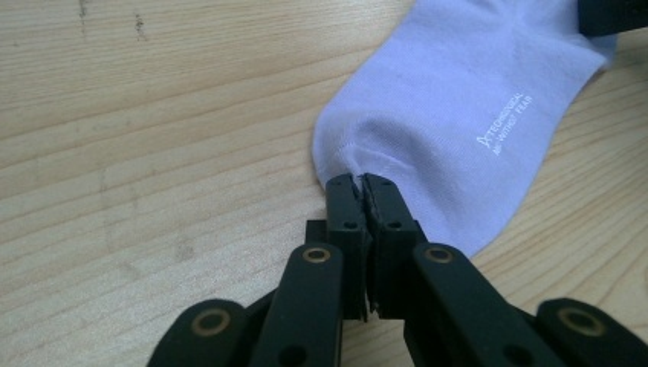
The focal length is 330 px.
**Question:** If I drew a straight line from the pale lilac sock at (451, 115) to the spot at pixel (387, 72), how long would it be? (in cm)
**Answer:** About 3.1 centimetres.

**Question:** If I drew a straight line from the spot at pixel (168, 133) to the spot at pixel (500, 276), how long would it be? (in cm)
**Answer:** About 12.7 centimetres.

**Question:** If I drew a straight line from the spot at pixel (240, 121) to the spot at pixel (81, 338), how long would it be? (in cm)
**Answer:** About 8.3 centimetres.

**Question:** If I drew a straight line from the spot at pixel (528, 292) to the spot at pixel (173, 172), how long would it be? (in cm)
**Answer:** About 12.8 centimetres.

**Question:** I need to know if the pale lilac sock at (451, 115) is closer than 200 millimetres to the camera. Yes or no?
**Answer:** Yes.

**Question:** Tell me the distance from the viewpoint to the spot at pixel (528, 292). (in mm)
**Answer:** About 112 millimetres.

